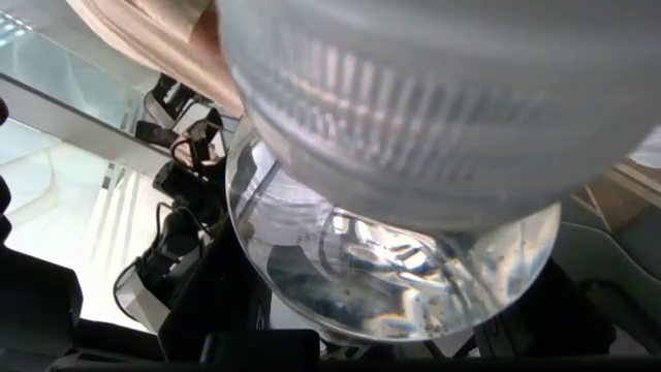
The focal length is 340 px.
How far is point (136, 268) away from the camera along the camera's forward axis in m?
0.598

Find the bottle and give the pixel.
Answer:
(413,207)

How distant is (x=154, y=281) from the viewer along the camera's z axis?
59.7 centimetres

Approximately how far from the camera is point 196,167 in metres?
0.580

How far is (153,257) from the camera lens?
589 millimetres

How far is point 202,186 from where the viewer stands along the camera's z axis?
1.918 feet

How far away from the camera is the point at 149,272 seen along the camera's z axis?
1.946ft
